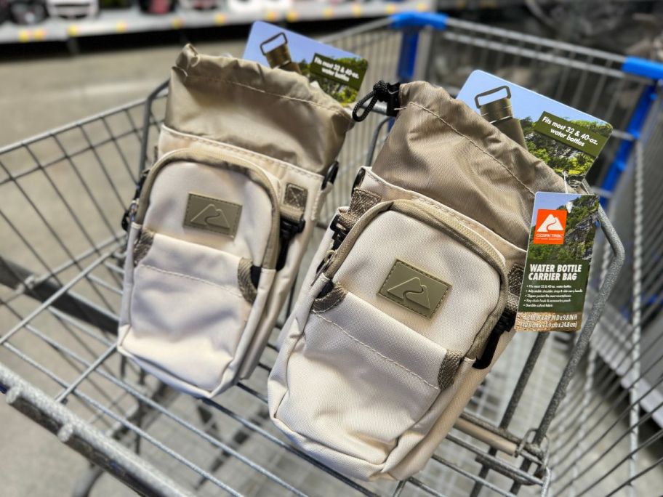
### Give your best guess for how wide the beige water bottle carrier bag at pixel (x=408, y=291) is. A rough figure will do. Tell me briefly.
Around 13 cm across.

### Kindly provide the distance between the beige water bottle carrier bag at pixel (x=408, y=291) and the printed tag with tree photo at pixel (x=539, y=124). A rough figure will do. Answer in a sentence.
That's roughly 14 cm.

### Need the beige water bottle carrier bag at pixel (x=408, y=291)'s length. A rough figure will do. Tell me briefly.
Probably 24 cm.

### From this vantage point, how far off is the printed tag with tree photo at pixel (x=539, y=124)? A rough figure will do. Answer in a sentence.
The depth is 39 cm.

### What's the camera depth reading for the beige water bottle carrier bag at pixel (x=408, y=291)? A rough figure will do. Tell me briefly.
Close to 38 cm.

